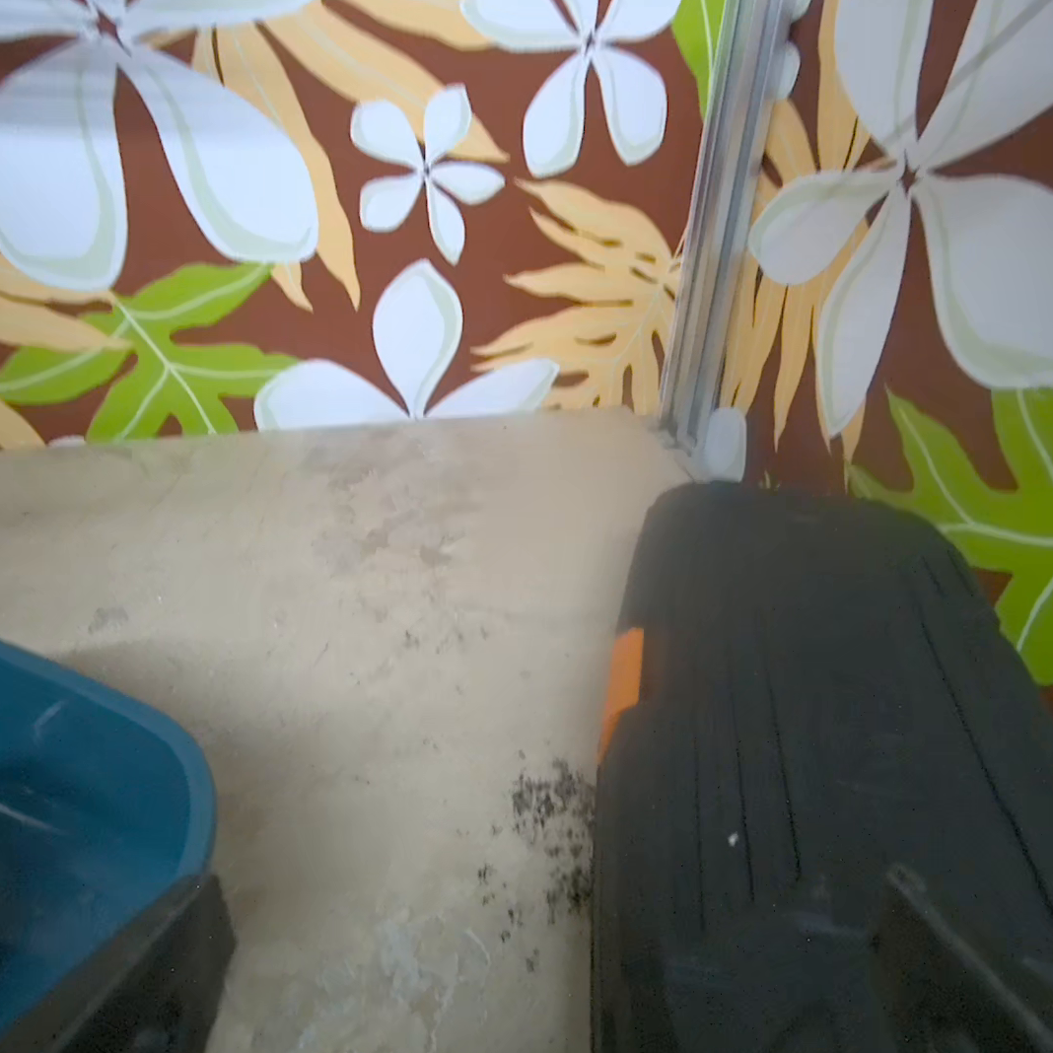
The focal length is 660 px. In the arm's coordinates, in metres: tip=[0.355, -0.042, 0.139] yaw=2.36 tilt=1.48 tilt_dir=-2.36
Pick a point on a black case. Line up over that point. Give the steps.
Black case: pixel (810, 712)
Where the gripper would land: below the picture
Offset right in the picture ≈ 0.083 m
Offset up in the picture ≈ 0.092 m
Picture right, in the arm's axes = (cos(yaw), sin(yaw)) = (cos(2.36), sin(2.36)) = (-0.710, 0.704)
Picture up, in the arm's axes = (-sin(yaw), cos(yaw)) = (-0.704, -0.710)
Move = offset right · picture right + offset up · picture up = 0.083 · (-0.710, 0.704) + 0.092 · (-0.704, -0.710) = (-0.124, -0.007) m
Goal = tip + move = (0.355, -0.042) + (-0.124, -0.007) = (0.231, -0.049) m
Length of the move = √((-0.124)² + (-0.007)²) = 0.124 m
Lined up to begin with (within 0.02 m)? 0.124 ≥ 0.02, so no
